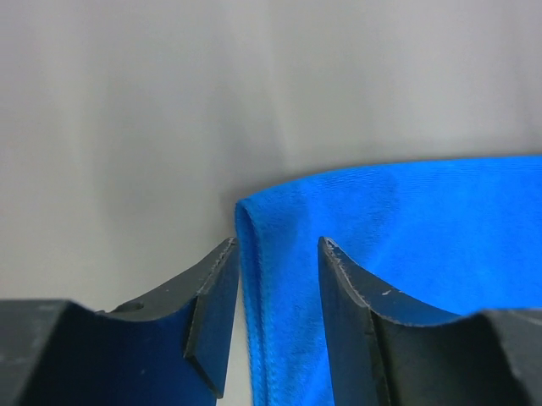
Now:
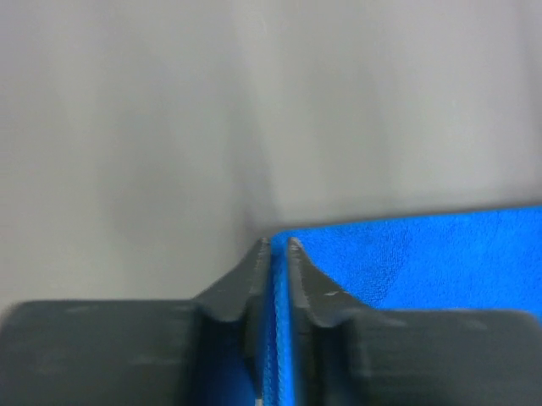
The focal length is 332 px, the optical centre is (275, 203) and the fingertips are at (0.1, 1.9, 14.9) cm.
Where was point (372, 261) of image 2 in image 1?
[359, 209]
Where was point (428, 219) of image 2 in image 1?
[412, 165]
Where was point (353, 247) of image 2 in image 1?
[340, 196]
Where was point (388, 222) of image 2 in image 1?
[373, 169]
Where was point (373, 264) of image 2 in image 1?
[361, 211]
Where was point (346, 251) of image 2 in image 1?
[334, 201]
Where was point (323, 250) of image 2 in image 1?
[315, 201]
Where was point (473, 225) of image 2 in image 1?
[457, 171]
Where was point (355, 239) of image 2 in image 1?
[342, 188]
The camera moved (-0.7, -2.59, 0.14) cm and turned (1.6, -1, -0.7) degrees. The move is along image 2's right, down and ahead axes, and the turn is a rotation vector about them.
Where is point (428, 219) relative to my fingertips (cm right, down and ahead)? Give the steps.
In image 1: (412, 165)
Lens distortion: small
Corrected for the turn = (412, 165) rotated by (-1.6, 1, 0.7) degrees = (419, 176)
Parallax in y = 176 − 219 = -43 px
Pixels from centre = 176 − 203 = -27 px
Depth = (focal length × move down − pixels from centre × move ahead) / parallax = (332 × (-2.59) − (-27) × 0.14) / (-43) = (-859.88 − (-3.78)) / (-43) = -856.1 / (-43) = 19.9 cm
Right of the camera = (x − centre x) × depth / focal length = (428 − 275) × 19.9 / 332 = 9.2 cm
Down from the camera = (y − centre y) × depth / focal length = (219 − 203) × 19.9 / 332 = 1.0 cm
Offset = (right, down, depth) − fingertips = (9.2, 1.0, 19.9) − (0.1, 1.9, 14.9) = (9.1, -0.9, 5.0) cm
Between the fingers? no
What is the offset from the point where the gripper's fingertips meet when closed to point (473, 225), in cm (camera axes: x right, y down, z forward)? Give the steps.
In image 1: (457, 171)
Lens distortion: small
Corrected for the turn = (457, 171) rotated by (-1.6, 1, 0.7) degrees = (465, 182)
Parallax in y = 182 − 225 = -43 px
Pixels from centre = 182 − 203 = -21 px
Depth = (focal length × move down − pixels from centre × move ahead) / parallax = (332 × (-2.59) − (-21) × 0.14) / (-43) = (-859.88 − (-2.94)) / (-43) = -856.94 / (-43) = 19.9 cm
Right of the camera = (x − centre x) × depth / focal length = (473 − 275) × 19.9 / 332 = 11.9 cm
Down from the camera = (y − centre y) × depth / focal length = (225 − 203) × 19.9 / 332 = 1.3 cm
Offset = (right, down, depth) − fingertips = (11.9, 1.3, 19.9) − (0.1, 1.9, 14.9) = (11.8, -0.6, 5.0) cm
Between the fingers? no
